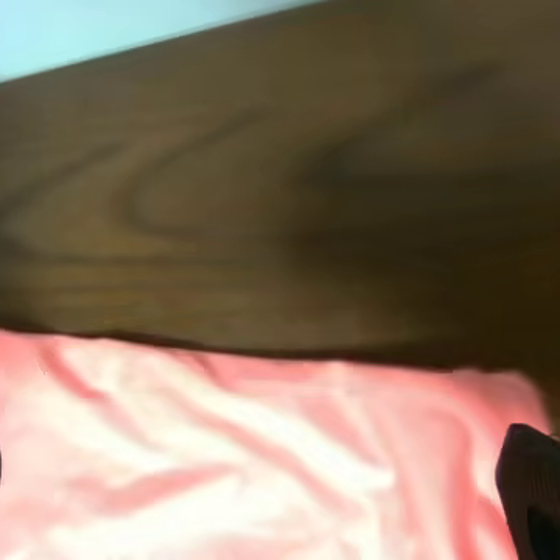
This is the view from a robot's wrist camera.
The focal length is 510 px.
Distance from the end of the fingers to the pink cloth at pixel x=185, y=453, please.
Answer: around 14.5 cm
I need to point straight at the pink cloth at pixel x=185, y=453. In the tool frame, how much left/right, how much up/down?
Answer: left 2.9 cm; down 9.7 cm
